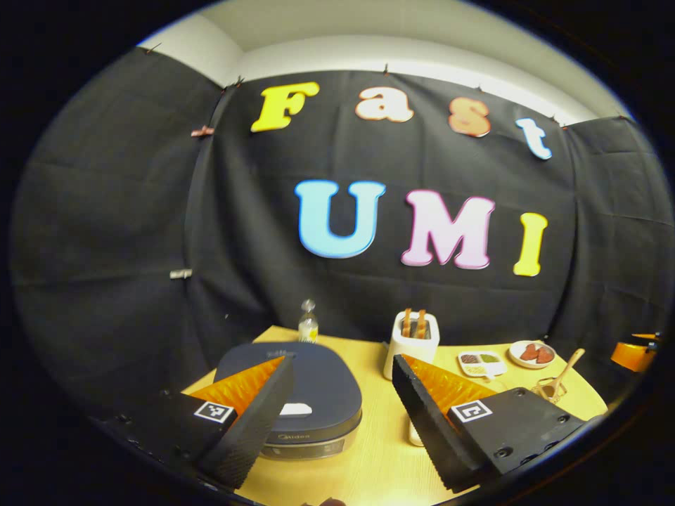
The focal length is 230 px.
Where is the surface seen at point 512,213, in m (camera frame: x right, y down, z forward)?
(0.675, -0.176, 0.664)

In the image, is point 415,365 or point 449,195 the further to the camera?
point 449,195

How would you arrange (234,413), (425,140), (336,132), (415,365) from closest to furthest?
(234,413) < (415,365) < (425,140) < (336,132)

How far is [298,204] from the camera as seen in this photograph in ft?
2.74

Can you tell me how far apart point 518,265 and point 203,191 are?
4.563 ft

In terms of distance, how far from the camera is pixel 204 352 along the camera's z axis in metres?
0.84

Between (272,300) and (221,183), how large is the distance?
0.62m

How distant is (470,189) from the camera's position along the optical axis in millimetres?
692

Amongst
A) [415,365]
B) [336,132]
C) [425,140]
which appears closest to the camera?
[415,365]

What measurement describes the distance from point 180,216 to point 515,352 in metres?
1.46

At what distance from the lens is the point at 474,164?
0.67 metres

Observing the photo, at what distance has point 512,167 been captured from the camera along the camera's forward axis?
2.071 feet

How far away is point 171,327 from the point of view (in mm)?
721

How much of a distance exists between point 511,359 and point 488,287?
0.34 meters

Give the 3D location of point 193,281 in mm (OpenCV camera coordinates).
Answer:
(-650, 142, 853)

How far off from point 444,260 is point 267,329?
2.423 ft

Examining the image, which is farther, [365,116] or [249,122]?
[249,122]

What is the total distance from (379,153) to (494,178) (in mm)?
467

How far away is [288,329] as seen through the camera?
0.85 meters

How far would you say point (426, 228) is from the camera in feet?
2.46

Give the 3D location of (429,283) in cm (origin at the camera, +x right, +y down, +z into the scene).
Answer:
(33.7, 12.6, 76.3)

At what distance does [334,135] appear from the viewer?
2.580 ft

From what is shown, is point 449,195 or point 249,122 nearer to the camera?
point 449,195
